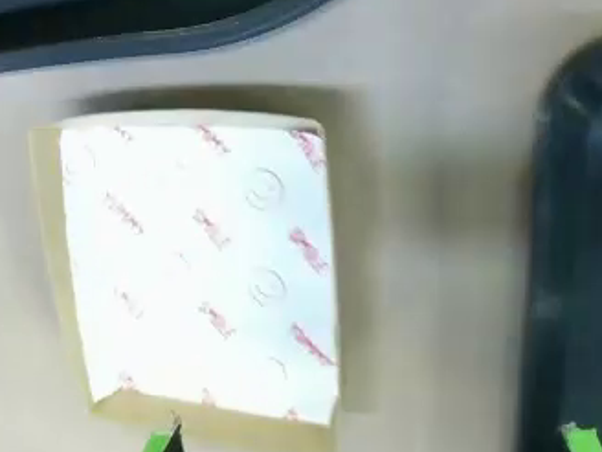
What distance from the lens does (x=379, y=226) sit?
0.842 feet

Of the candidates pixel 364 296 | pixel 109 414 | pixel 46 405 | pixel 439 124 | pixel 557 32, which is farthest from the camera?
pixel 46 405

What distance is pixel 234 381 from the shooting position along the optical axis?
0.984ft

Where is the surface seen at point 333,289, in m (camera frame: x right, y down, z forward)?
(0.013, 0.026, 0.269)

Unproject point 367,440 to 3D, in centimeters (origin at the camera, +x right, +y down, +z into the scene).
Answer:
(2.9, 9.7, 29.0)

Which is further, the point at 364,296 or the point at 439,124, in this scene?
the point at 364,296

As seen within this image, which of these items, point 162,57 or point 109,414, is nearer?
point 162,57

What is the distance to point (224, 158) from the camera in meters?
0.264

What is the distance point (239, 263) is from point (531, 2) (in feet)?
0.511

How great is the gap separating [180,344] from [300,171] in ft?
0.344

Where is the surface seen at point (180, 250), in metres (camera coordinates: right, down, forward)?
(-0.052, 0.010, 0.287)

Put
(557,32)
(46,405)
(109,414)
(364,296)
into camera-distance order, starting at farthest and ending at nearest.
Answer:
(46,405)
(109,414)
(364,296)
(557,32)

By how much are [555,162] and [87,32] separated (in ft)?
0.625

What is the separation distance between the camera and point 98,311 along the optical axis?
0.995ft

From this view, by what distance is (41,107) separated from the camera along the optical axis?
29.0cm

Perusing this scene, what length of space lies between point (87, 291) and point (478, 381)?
7.05 inches

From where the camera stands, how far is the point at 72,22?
26.5 cm

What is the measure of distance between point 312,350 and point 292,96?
0.348 ft

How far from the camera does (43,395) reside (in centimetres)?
35.7

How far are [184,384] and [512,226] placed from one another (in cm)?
17.1

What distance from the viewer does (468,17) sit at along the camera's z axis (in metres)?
0.220

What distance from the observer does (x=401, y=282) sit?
0.260 meters

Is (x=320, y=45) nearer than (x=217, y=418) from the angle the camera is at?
Yes
